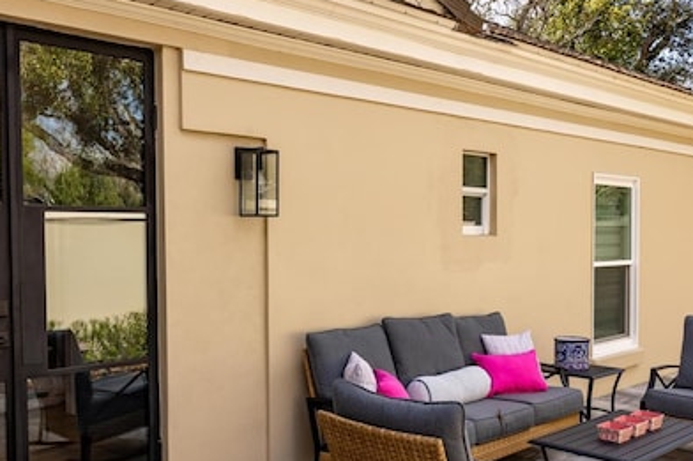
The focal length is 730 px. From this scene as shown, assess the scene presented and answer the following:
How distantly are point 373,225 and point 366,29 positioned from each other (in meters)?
1.46

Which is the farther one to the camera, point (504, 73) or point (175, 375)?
point (504, 73)

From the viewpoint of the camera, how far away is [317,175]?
209 inches

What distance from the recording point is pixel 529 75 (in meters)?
6.87

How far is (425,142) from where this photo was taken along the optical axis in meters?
6.18

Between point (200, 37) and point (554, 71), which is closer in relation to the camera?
point (200, 37)

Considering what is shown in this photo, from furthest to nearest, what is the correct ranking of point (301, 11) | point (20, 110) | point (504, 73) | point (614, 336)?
point (614, 336), point (504, 73), point (301, 11), point (20, 110)

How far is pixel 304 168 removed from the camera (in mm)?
5234

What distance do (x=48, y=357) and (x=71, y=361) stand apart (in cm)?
14

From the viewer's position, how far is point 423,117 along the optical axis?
6.17m

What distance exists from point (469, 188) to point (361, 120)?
1.56 m

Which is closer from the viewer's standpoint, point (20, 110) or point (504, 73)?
point (20, 110)

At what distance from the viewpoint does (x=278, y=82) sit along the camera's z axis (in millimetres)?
5060

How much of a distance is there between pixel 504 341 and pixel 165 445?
9.80 feet

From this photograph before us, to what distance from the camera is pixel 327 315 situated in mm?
5346

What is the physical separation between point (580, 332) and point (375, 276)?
3.19m

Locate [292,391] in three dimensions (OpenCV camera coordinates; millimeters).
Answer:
(-380, 1132, 5096)

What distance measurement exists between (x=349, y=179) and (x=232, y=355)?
1622mm

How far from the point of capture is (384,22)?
5418 mm

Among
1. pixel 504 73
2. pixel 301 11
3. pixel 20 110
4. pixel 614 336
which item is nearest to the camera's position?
pixel 20 110

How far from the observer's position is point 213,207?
4709 mm

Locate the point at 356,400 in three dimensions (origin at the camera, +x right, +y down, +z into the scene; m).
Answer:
(0.04, 0.78, 3.34)

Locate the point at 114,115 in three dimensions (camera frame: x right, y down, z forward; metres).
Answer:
(-1.39, -0.68, 4.39)
